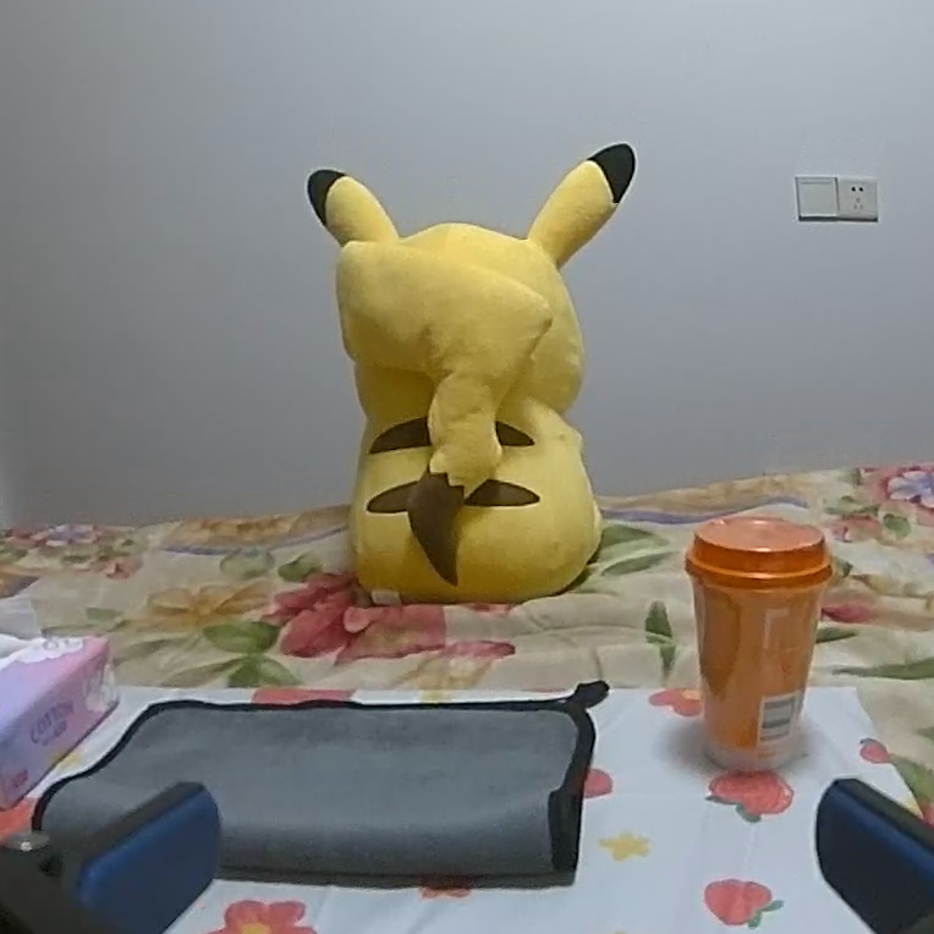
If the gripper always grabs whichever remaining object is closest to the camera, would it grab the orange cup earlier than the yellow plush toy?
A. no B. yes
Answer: B
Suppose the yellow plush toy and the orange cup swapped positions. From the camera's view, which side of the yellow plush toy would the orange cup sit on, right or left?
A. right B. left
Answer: B
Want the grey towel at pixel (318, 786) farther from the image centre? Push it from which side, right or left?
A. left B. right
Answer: B
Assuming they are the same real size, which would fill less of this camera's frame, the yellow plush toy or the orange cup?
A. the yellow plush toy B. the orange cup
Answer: A
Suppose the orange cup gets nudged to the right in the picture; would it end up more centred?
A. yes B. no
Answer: B
